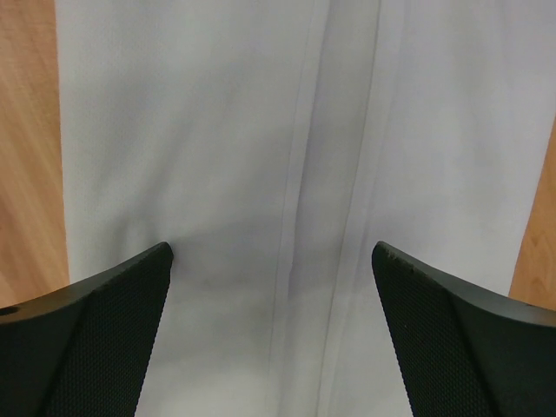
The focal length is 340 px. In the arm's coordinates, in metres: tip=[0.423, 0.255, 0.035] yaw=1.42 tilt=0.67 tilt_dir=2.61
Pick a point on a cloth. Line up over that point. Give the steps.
Cloth: pixel (271, 136)
Where the gripper would land: (264, 243)
Offset right in the picture ≈ 0.003 m
Offset up in the picture ≈ 0.050 m
Picture right, in the arm's axes = (cos(yaw), sin(yaw)) = (cos(1.42), sin(1.42)) = (0.150, 0.989)
Picture up, in the arm's axes = (-sin(yaw), cos(yaw)) = (-0.989, 0.150)
Move = offset right * picture right + offset up * picture up = 0.003 * (0.150, 0.989) + 0.050 * (-0.989, 0.150) = (-0.049, 0.010) m
Target = tip + move = (0.423, 0.255) + (-0.049, 0.010) = (0.374, 0.265) m
Distance to move = sqrt((-0.049)^2 + 0.010^2) = 0.050 m
Lined up before the move (within 0.02 m)? 0.050 >= 0.02, so no
